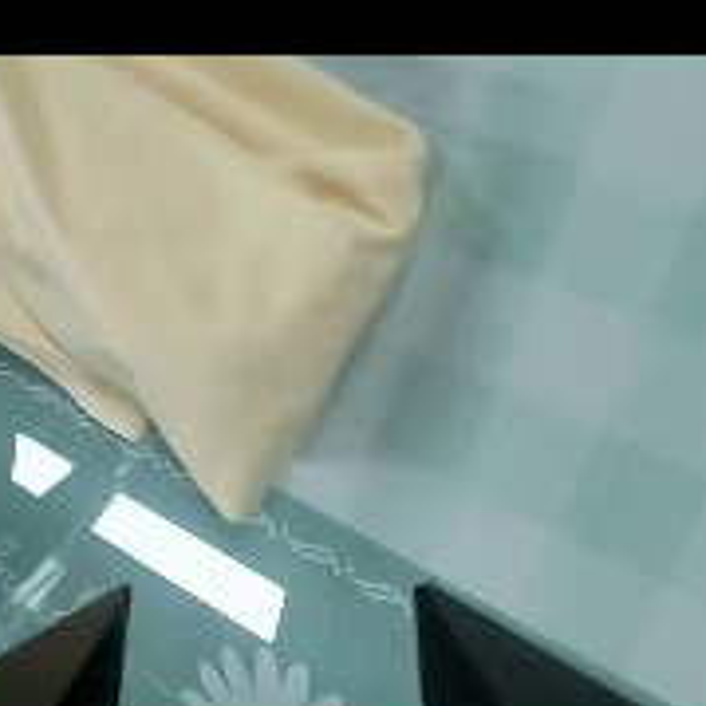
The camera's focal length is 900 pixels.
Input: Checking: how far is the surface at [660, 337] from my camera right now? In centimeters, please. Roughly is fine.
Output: 29 centimeters or so.
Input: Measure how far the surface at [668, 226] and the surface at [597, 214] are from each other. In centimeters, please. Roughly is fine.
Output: Just about 2 centimeters.
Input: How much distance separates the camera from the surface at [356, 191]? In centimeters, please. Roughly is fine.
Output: That's 34 centimeters.
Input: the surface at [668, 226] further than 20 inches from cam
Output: no
